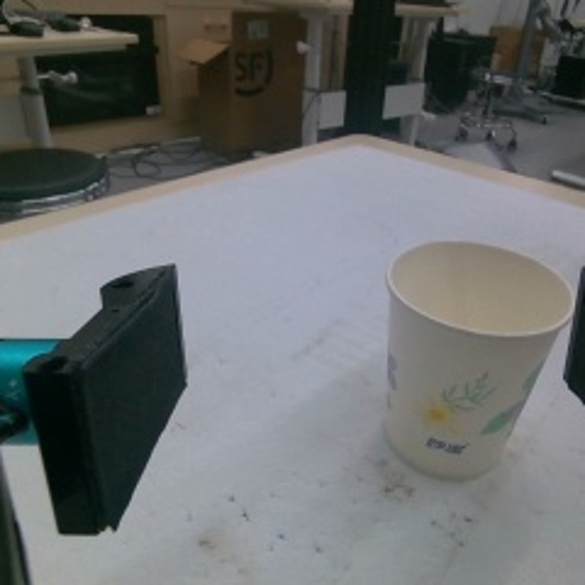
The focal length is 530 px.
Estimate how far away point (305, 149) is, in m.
0.665
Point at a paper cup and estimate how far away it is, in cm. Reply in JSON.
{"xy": [474, 354], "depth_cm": 17.7}
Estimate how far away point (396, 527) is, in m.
0.200
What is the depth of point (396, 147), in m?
0.712
